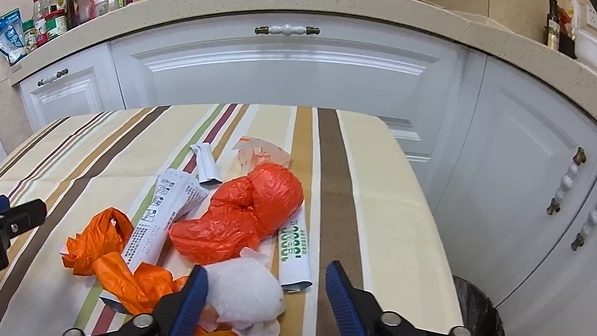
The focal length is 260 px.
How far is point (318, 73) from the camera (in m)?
0.462
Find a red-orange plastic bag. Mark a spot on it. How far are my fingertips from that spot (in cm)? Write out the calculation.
Where the fingertips would meet: at (268, 277), depth ≈ 12.9 cm
Red-orange plastic bag: at (252, 205), depth ≈ 17.0 cm
Ahead = object depth − fingertip depth = 17.0 − 12.9 = 4.1 cm
Right of the fingertips ≈ -1.0 cm
Down from the fingertips ≈ -3.7 cm
Straight-line distance = √(ahead² + right² + down²) = √(4.1² + (-1.0)² + (-3.7)²) = 5.6 cm
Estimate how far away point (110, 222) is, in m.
0.158
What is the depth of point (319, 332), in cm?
13.3
